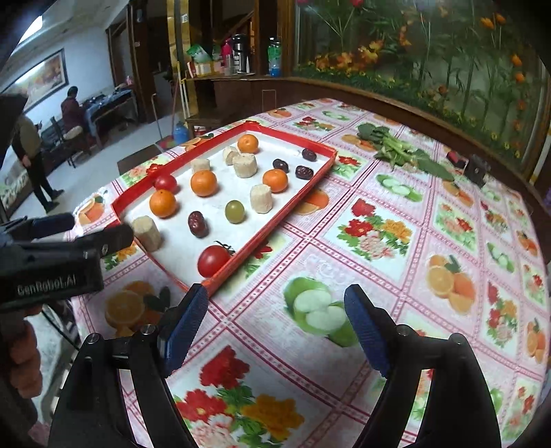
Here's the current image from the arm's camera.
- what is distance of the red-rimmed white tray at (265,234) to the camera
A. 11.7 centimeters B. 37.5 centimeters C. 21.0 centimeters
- C
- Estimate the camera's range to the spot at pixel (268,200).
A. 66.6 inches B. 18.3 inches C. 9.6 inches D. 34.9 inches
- C
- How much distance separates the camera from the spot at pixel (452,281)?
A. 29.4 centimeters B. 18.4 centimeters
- B
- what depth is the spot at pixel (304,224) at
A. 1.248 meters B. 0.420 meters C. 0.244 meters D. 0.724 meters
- C
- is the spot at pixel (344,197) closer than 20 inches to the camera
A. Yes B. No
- A
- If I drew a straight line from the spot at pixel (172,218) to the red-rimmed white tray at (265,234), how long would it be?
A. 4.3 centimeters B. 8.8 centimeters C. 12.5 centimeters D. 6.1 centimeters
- C
